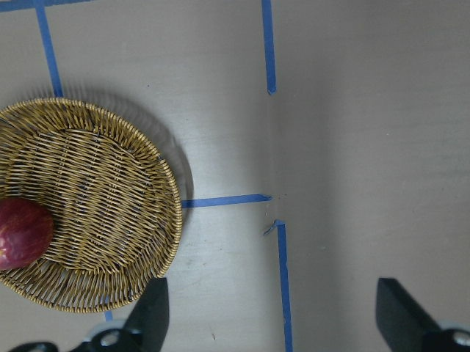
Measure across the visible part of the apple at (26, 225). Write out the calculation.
True size ≈ 7.1 cm
Opposite edges: (26, 199), (26, 265)
Size in the image = 265 − 199 = 66 px
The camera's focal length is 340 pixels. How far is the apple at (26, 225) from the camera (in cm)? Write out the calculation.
Distance = focal length × true size ÷ size in the image = 340 × 7.1 ÷ 66 = 36.6 cm
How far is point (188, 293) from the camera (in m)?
0.439
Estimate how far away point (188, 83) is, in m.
0.373
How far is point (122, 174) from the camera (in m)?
0.393
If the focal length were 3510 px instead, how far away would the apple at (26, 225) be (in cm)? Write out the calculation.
Distance = focal length × true size ÷ size in the image = 3510 × 7.1 ÷ 66 = 377.6 cm
